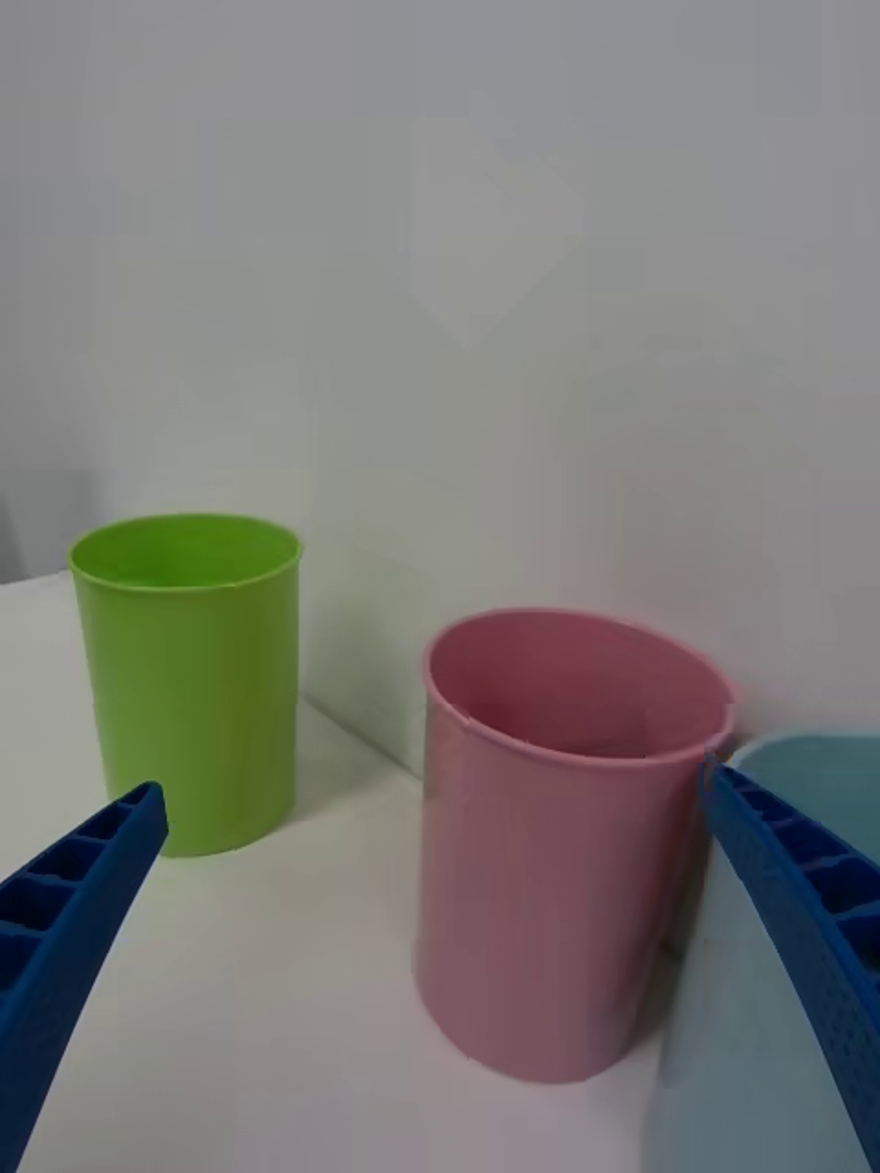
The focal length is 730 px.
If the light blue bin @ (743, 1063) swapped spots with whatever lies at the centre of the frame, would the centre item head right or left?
Right.
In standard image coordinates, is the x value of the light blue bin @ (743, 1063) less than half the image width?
No.
